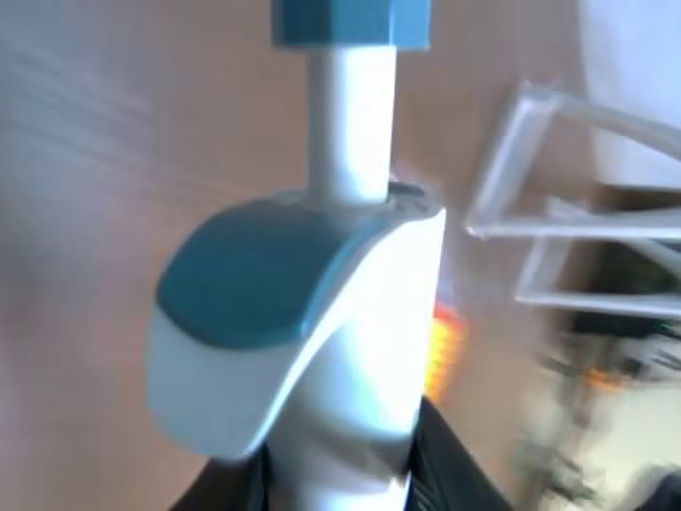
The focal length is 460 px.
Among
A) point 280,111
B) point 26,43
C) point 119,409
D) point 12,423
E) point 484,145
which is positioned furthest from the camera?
point 484,145

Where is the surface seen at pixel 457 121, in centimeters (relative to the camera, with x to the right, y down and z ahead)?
(10.3, -11.8, 40.9)

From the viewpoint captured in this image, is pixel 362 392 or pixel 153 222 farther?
pixel 153 222

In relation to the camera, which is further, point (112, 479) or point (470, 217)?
point (470, 217)

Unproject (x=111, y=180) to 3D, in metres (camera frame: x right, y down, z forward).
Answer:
(-0.092, -0.030, 0.181)

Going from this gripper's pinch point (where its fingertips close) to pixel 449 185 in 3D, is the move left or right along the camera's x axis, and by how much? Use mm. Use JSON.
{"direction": "right", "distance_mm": 104}

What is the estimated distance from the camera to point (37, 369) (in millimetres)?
179

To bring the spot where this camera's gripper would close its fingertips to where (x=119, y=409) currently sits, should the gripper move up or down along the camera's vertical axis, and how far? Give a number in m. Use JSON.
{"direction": "down", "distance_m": 0.038}

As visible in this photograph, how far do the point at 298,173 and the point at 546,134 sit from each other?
0.479 meters

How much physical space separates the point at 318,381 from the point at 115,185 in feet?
0.505

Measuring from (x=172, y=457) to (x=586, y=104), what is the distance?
467 millimetres

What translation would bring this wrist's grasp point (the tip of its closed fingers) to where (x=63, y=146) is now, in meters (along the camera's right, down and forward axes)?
(-0.098, -0.076, 0.067)

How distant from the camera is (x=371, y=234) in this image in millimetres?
60

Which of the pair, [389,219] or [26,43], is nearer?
[389,219]

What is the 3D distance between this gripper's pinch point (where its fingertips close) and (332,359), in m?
0.039

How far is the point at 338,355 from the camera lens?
0.064 m

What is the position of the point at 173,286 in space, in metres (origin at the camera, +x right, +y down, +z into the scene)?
(-0.023, 0.004, 0.063)

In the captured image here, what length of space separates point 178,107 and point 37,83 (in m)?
0.055

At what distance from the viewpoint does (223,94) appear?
0.211m

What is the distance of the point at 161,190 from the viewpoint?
0.657ft

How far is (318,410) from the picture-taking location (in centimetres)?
6.7

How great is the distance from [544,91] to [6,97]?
475 mm

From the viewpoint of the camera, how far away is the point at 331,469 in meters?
0.070

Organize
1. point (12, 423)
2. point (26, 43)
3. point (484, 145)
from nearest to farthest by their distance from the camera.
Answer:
point (26, 43) → point (12, 423) → point (484, 145)

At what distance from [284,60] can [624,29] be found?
1.809ft

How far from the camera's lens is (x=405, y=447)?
72 mm

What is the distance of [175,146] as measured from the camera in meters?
0.199
